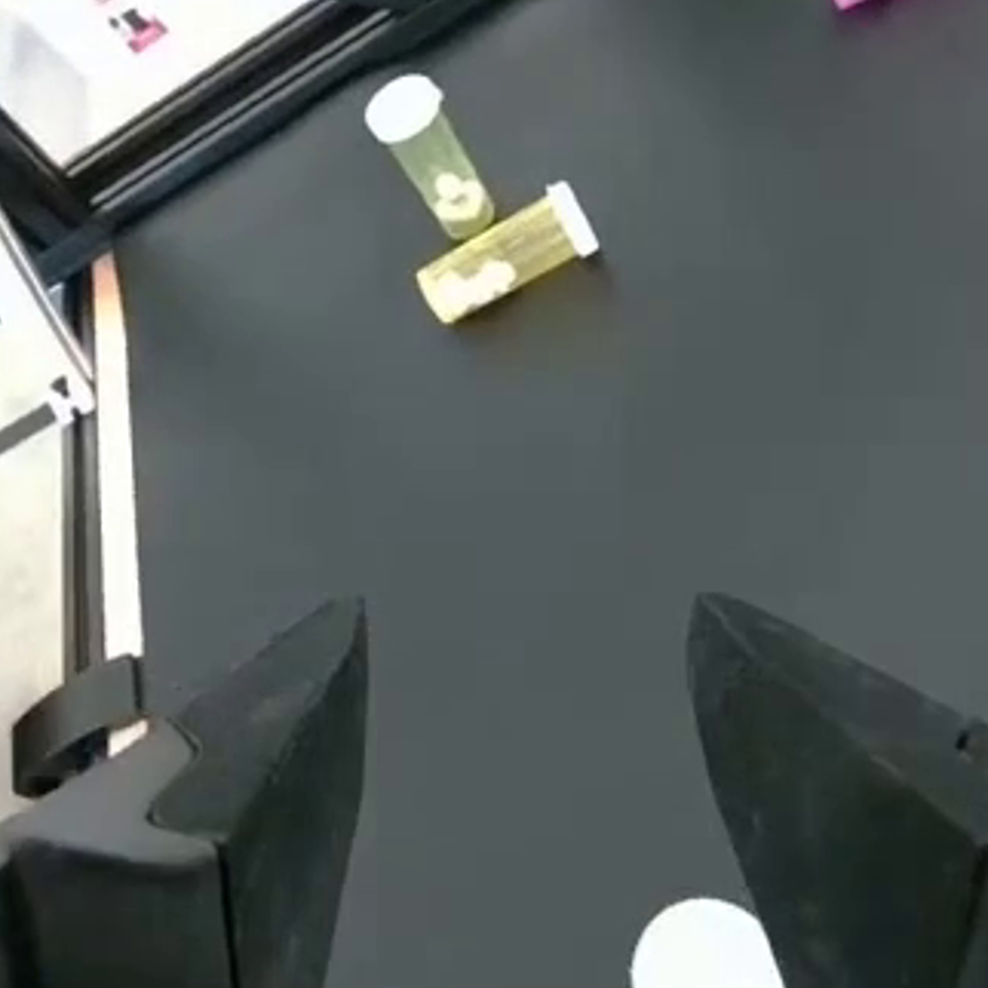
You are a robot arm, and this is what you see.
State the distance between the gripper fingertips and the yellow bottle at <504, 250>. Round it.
26 cm

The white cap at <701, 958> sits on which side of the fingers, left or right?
right

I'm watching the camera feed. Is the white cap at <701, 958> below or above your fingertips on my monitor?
below

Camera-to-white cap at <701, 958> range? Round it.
17 cm

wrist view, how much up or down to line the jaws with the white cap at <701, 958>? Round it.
9 cm down

